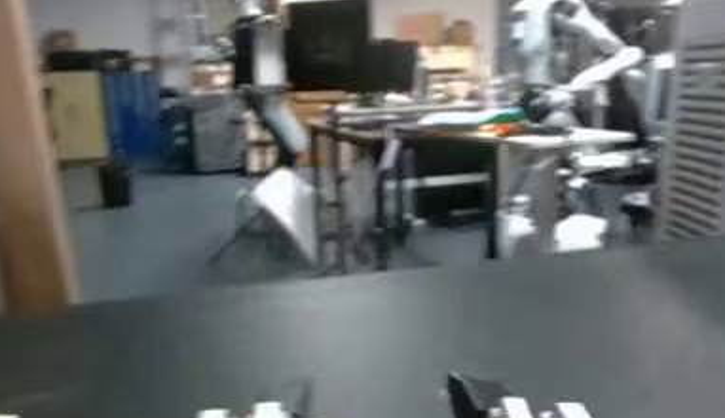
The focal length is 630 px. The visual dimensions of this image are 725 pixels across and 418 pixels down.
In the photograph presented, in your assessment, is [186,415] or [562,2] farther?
[562,2]

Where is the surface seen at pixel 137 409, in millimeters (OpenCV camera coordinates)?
(-151, 134, 408)

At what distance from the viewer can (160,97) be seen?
7451 millimetres

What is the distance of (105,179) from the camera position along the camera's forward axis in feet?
16.41

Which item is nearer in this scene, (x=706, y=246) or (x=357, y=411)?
(x=357, y=411)

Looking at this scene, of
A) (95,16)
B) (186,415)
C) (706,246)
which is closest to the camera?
(186,415)

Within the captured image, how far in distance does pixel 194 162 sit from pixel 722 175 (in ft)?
18.64

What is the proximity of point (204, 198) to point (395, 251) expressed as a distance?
87.94 inches

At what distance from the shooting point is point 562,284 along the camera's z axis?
0.61 metres

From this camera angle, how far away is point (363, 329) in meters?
0.52

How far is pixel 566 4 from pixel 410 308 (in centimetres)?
252.5

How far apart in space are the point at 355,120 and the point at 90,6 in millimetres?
5626

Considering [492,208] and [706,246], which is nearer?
[706,246]

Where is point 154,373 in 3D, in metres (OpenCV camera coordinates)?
(-0.154, 0.122, 0.455)

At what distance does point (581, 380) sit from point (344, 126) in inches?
90.45

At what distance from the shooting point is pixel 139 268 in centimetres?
334.1

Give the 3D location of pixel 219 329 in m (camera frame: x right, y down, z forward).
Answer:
(-0.122, 0.103, 0.526)

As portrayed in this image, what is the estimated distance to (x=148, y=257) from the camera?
11.606 ft

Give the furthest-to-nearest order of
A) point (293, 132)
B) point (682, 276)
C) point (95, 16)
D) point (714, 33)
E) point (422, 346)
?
point (95, 16), point (293, 132), point (714, 33), point (682, 276), point (422, 346)

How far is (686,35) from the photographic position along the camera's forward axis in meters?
1.47

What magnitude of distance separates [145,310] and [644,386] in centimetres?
42.5

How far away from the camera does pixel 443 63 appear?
7.30 meters

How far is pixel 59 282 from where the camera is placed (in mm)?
1006
